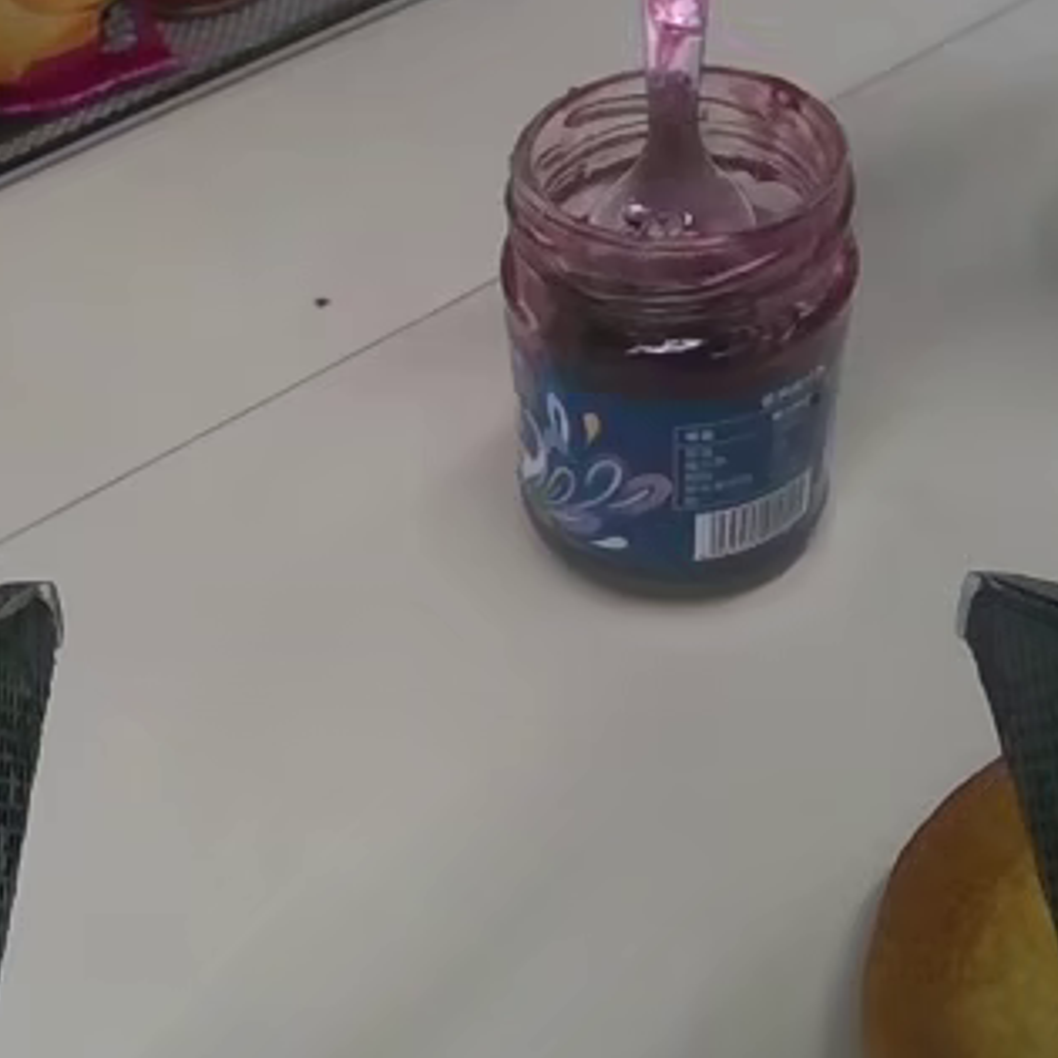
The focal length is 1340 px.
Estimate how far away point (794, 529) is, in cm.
24.9
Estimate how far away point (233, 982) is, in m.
0.207
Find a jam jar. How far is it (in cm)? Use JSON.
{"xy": [670, 357], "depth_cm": 21.6}
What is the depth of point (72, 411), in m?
0.327
